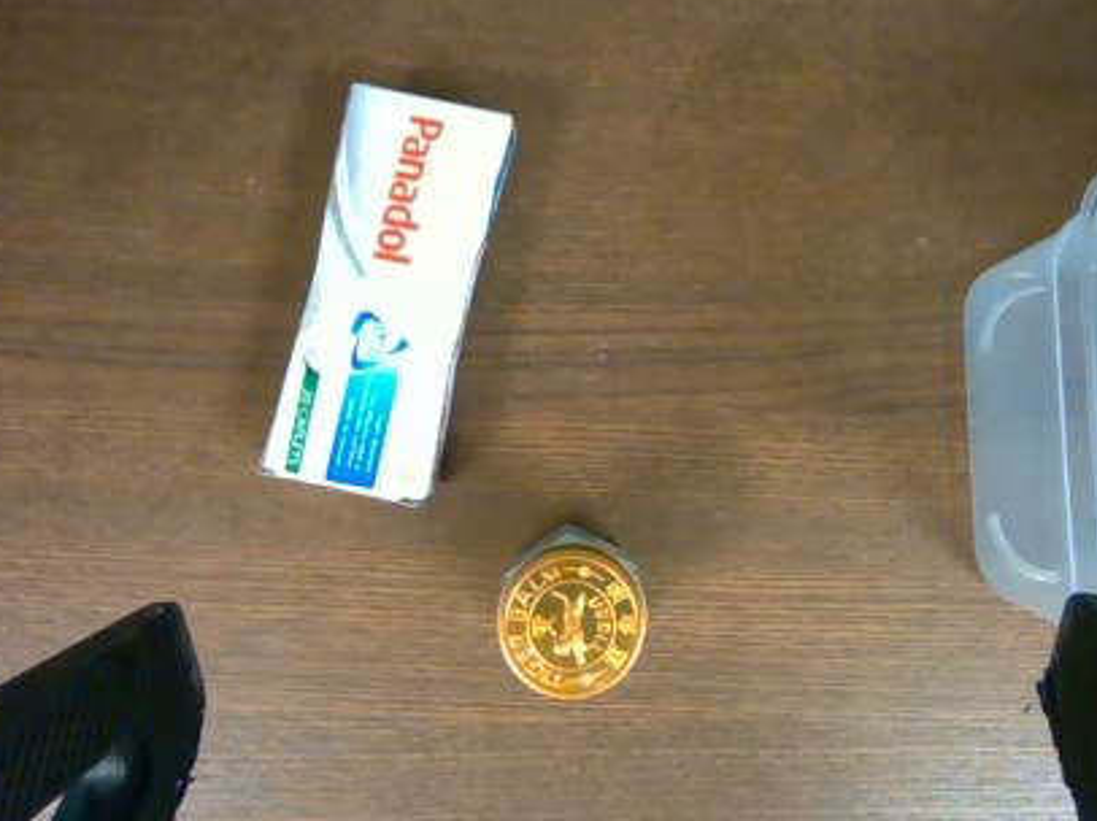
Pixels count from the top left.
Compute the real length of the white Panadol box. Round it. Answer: 12 centimeters
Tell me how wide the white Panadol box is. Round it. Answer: 5 centimeters
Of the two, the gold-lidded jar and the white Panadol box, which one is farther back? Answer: the white Panadol box
